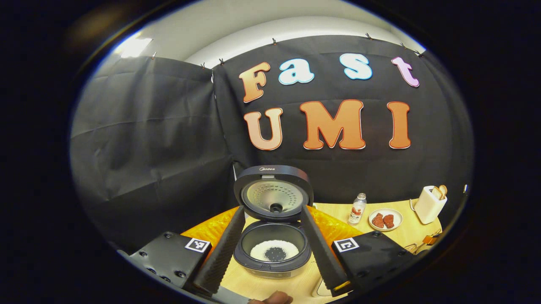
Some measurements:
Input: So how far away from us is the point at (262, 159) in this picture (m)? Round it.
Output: 1.05
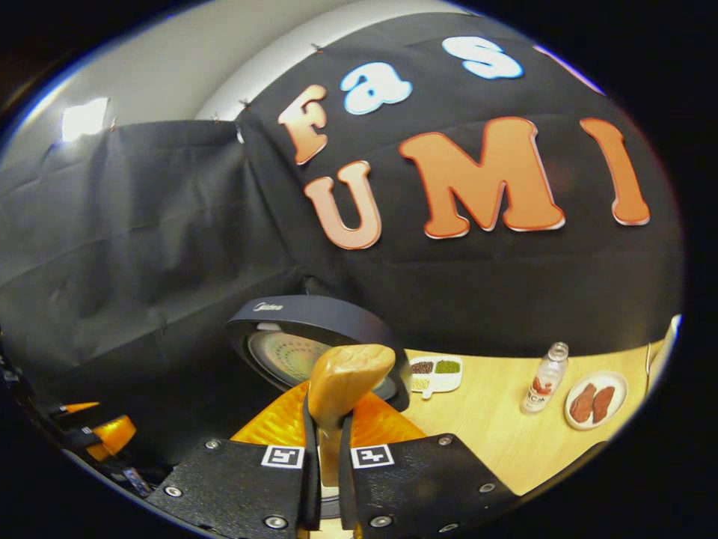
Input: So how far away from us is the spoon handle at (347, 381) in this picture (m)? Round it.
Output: 0.09
